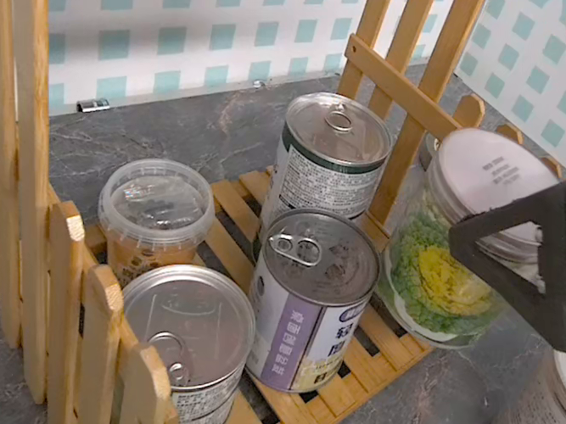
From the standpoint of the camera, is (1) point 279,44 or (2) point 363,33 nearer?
(2) point 363,33

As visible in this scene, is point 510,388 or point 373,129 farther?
point 510,388

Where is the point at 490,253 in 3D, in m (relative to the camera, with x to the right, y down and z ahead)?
(0.104, 0.019, 0.274)

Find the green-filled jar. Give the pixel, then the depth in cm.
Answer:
[429, 277], 33.1 cm

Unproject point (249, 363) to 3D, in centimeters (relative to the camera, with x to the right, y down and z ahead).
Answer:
(-1.8, 8.7, 37.1)

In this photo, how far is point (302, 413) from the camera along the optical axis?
14.48 inches

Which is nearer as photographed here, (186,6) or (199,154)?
(199,154)

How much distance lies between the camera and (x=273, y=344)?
1.143ft

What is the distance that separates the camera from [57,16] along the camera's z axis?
0.529 metres

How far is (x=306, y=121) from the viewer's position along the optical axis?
37.9cm

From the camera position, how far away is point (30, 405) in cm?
36.0

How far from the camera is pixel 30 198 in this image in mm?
251

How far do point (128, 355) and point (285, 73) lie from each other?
1.880ft

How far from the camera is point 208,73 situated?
66.7 centimetres

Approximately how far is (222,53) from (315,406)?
0.415 metres

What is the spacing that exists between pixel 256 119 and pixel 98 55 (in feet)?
0.538

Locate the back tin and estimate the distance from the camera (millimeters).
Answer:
(334, 155), 360 millimeters

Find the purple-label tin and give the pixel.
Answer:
[311, 295]

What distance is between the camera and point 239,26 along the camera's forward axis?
64.9cm

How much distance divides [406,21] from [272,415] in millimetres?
284
